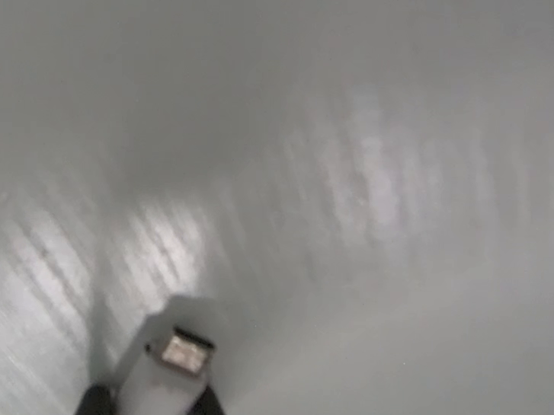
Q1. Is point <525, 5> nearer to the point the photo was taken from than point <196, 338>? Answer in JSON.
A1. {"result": true}

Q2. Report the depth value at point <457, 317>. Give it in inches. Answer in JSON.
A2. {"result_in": 3.8}

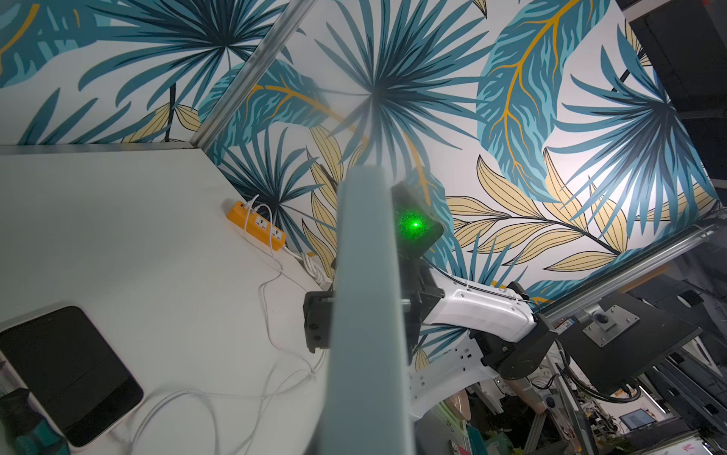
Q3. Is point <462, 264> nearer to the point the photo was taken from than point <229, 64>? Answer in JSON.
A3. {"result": false}

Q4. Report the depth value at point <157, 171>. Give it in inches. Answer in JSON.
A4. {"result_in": 22.2}

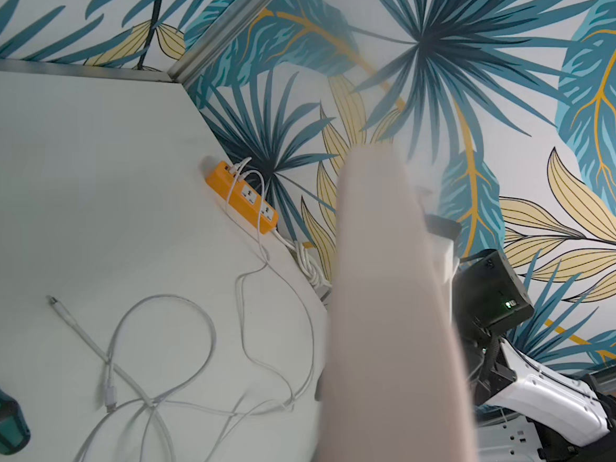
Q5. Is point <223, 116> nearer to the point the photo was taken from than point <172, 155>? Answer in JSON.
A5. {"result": false}

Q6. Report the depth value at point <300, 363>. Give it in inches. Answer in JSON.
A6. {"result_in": 26.8}

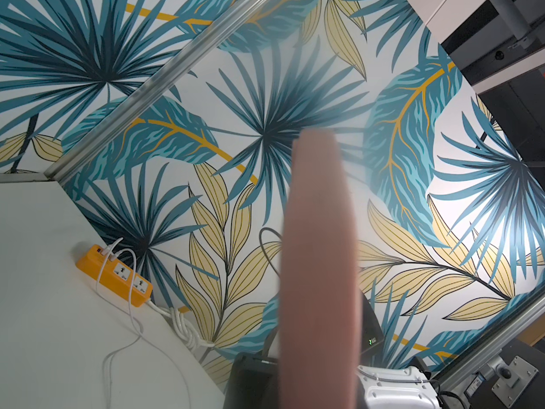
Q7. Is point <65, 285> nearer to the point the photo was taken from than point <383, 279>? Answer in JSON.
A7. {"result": true}

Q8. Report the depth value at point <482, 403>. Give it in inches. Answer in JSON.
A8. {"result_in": 28.9}

